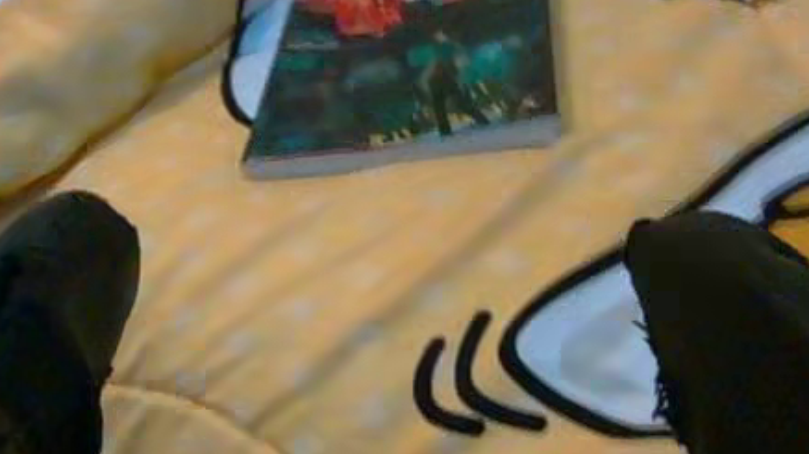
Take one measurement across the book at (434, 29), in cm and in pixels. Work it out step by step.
Real span: about 13.7 cm
Edge pixels: (280, 47), (548, 16)
Span in the image = sqrt((548 - 280)^2 + (47 - 16)^2) = 270 px
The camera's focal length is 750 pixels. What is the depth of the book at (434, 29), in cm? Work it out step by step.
Distance = focal length * real span / span in the image = 750 * 13.7 / 270 = 38.1 cm
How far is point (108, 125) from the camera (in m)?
0.389
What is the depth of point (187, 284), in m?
0.309
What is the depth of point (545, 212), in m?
0.266
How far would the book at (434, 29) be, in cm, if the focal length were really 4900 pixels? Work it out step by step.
Distance = focal length * real span / span in the image = 4900 * 13.7 / 270 = 248.6 cm
